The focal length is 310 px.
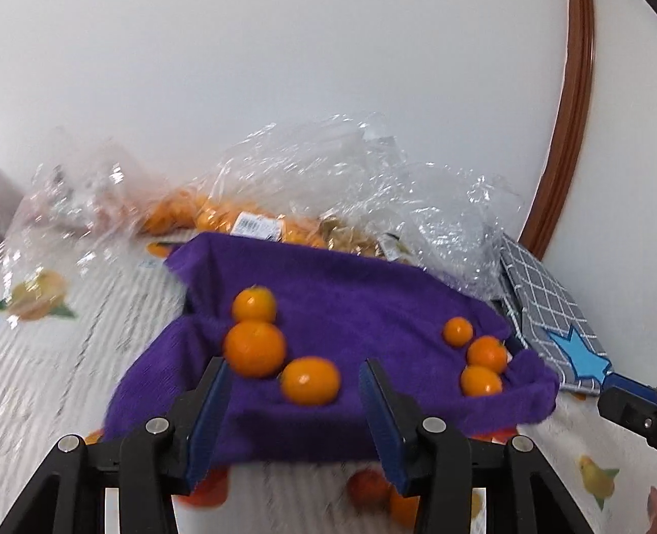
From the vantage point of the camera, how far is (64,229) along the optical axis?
0.691 ft

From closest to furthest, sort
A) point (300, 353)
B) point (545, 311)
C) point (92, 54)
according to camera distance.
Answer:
point (300, 353)
point (92, 54)
point (545, 311)

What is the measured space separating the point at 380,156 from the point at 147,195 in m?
0.339

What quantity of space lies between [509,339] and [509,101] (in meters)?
0.503

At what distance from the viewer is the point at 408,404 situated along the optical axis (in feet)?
0.285

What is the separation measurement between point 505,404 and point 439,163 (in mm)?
451

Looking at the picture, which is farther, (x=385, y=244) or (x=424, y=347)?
(x=385, y=244)

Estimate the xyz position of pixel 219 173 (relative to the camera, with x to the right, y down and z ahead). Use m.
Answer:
(-0.140, -0.124, 0.378)

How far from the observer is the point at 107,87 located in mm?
316

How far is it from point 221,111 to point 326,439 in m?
0.430

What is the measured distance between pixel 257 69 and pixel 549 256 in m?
0.738

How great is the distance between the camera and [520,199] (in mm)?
634

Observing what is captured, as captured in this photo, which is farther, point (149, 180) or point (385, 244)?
point (385, 244)

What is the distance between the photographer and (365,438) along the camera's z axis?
159 mm

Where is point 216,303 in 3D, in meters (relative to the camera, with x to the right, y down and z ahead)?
(-0.092, 0.029, 0.243)

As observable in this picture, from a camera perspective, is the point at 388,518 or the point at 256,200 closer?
the point at 388,518

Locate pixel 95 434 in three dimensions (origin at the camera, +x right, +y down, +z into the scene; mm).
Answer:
(-124, 90, 116)

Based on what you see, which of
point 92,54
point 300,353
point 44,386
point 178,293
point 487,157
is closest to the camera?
point 44,386

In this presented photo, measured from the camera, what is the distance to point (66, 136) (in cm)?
18.4

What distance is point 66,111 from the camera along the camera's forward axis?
0.305 meters

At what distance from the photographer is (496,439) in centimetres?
20.7

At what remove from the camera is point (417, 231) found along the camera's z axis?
0.416 meters

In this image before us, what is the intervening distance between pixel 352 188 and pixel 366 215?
0.048 metres
